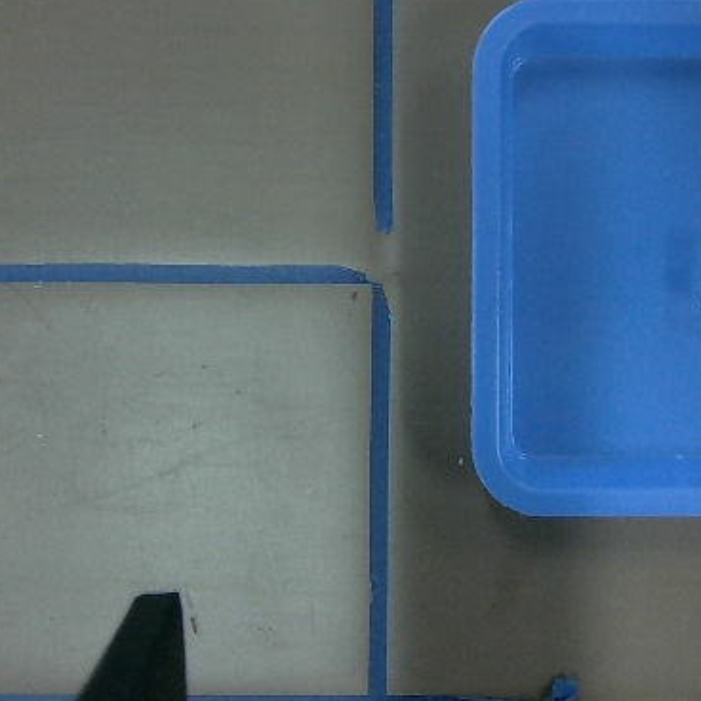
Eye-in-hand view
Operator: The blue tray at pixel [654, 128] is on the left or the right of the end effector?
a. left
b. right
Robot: b.
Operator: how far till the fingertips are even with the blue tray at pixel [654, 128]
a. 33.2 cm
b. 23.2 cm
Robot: a.
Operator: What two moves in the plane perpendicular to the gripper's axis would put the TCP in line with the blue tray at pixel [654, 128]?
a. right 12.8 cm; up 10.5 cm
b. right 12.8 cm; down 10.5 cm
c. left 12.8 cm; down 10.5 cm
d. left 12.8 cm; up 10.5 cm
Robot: a.
